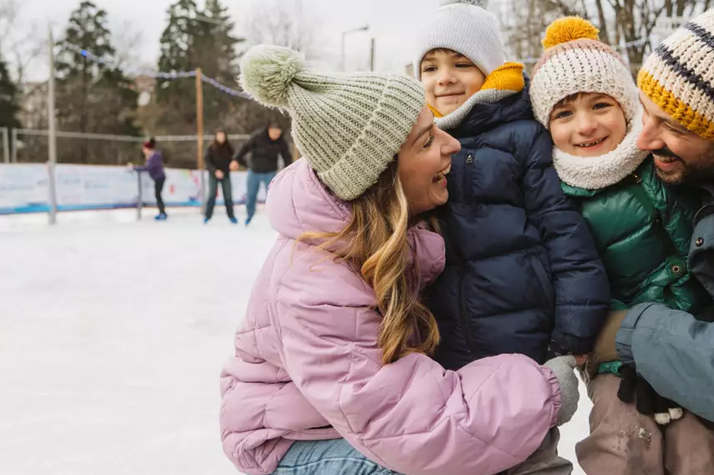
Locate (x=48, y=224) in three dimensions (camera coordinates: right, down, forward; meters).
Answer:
(-4.48, -0.18, 9.79)

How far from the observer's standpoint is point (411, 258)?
1.41m

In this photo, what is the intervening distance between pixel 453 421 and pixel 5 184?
1021 centimetres

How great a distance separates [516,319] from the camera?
139 centimetres

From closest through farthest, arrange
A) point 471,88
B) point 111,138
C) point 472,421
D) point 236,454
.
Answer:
1. point 472,421
2. point 236,454
3. point 471,88
4. point 111,138

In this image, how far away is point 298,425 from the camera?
4.56 feet

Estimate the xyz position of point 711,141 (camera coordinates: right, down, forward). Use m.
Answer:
(0.64, -0.17, 1.23)

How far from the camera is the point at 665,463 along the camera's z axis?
1.35m

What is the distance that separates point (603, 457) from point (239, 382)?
2.48 ft

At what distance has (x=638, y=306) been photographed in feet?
4.26

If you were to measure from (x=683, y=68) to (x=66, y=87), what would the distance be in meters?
32.5

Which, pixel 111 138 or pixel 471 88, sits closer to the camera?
pixel 471 88

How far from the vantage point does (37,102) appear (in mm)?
29090

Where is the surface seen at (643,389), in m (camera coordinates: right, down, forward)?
(0.55, 0.29, 1.33)

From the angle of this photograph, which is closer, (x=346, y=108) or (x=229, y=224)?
(x=346, y=108)

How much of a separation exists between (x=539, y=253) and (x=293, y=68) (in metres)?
0.63

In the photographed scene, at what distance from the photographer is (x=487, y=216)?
1.45 metres

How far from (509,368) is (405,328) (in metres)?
0.21

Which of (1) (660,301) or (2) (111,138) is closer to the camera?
(1) (660,301)

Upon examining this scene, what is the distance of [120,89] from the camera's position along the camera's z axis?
102 feet

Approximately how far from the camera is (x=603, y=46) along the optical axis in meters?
1.59

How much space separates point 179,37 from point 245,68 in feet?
127

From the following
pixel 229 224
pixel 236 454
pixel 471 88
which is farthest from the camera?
pixel 229 224
